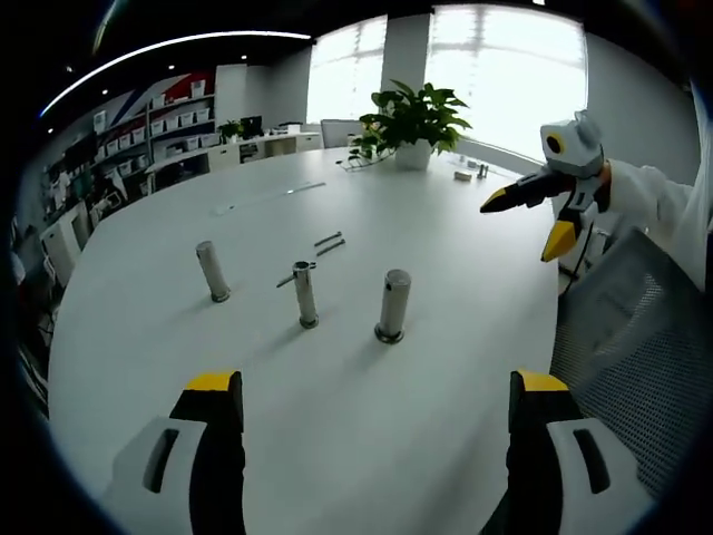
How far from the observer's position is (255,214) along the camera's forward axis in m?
0.404

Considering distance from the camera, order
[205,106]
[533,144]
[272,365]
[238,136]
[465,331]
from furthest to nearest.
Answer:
1. [205,106]
2. [238,136]
3. [533,144]
4. [465,331]
5. [272,365]

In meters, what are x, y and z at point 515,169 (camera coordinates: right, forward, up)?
(1.381, 1.797, 0.978)

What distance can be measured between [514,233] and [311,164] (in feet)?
2.373

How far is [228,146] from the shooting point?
2.104 metres

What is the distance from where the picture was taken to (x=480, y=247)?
0.359 meters

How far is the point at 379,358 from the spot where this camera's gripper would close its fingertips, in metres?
0.072

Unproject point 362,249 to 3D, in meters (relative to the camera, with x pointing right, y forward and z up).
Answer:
(-0.012, 0.323, 0.031)

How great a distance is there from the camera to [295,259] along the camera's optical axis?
292 millimetres

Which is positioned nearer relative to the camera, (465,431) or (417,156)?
(465,431)

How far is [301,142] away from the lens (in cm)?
277.3

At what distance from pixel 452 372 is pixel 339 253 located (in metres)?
0.205

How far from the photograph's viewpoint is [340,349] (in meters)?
0.190

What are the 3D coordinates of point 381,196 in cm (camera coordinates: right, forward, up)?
(2.4, 51.7, 17.1)

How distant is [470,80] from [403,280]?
2663 mm

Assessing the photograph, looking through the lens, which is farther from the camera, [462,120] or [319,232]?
[462,120]

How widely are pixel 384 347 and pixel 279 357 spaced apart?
0.091 m

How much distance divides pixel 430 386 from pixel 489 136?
8.182 feet

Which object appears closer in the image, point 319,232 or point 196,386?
point 196,386

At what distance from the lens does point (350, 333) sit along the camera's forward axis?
205 mm

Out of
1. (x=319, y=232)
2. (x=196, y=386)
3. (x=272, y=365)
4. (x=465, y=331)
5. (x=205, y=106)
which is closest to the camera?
(x=196, y=386)

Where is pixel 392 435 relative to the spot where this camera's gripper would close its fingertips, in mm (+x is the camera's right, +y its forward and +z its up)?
(11, 17, -53)

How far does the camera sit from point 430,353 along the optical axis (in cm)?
19.2

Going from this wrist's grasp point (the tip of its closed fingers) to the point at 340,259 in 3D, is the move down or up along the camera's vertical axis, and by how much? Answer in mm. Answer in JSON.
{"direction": "up", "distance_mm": 75}

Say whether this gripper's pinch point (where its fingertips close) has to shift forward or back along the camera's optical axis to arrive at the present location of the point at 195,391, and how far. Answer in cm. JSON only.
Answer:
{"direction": "back", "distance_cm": 4.9}

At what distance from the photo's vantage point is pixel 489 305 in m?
0.247

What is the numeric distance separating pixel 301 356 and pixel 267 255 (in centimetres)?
16.7
